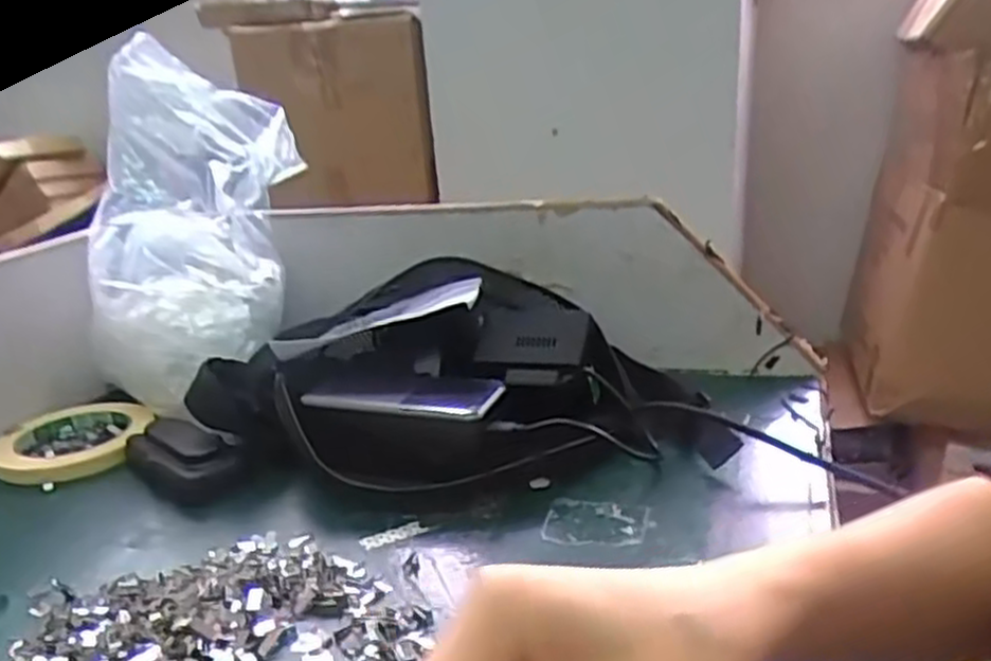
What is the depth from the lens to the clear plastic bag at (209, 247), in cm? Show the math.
Opposite edges: (207, 79), (168, 414)
Real size across the view ≈ 25.6 cm
Size in the image = √((207 − 168)² + (414 − 79)²) = 337 px
Focal length ≈ 830 px
Distance from the camera = focal length × real size ÷ size in the image = 830 × 25.6 ÷ 337 = 63.1 cm
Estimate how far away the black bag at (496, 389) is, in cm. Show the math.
Opposite edges: (193, 417), (675, 379)
Real size across the view ≈ 32.7 cm
Size in the image = √((675 − 193)² + (417 − 379)²) = 483 px
Distance from the camera = focal length × real size ÷ size in the image = 830 × 32.7 ÷ 483 = 56.2 cm
